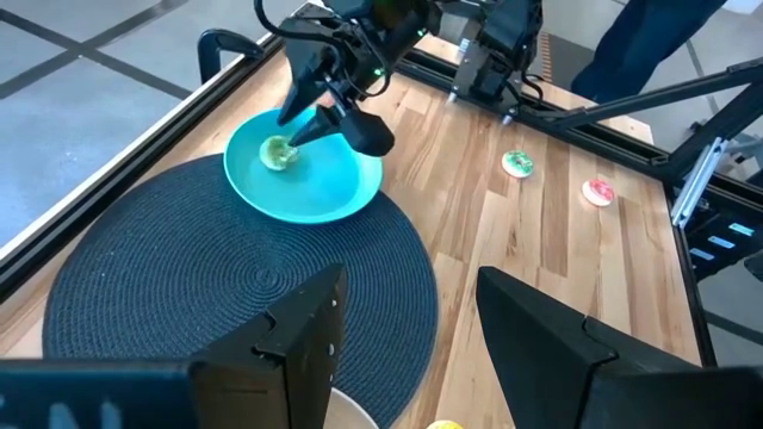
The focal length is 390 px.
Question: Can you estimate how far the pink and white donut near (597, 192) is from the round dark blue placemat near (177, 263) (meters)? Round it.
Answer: About 0.64 m.

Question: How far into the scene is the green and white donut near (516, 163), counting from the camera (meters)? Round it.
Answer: About 0.65 m.

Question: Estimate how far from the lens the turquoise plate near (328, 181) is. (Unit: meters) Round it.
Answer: About 0.52 m.

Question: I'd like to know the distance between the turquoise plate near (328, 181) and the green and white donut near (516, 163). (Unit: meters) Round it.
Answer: About 0.33 m.

